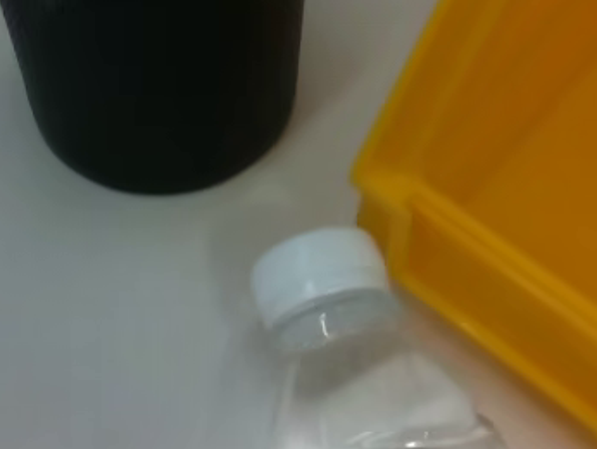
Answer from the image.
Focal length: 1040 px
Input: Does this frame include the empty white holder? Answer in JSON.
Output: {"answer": false}
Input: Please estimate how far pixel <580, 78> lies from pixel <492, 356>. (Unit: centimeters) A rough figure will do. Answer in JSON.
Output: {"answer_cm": 9}
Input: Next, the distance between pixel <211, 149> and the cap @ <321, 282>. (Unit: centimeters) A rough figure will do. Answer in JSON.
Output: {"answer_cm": 6}
